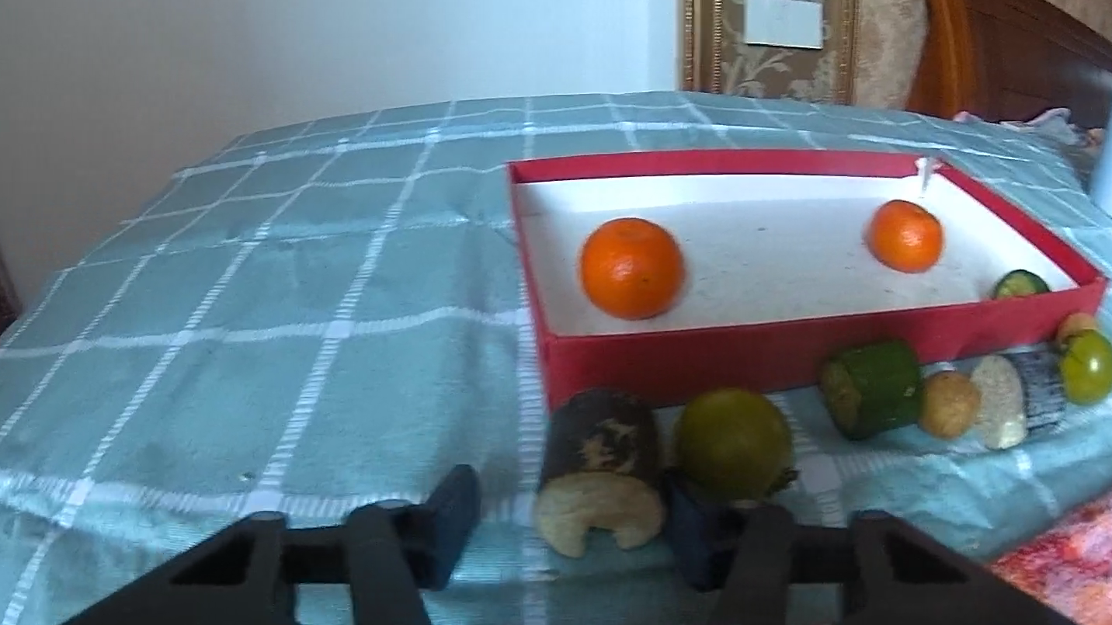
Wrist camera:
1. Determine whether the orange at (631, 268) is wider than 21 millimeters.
Yes
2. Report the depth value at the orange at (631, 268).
0.224 meters from the camera.
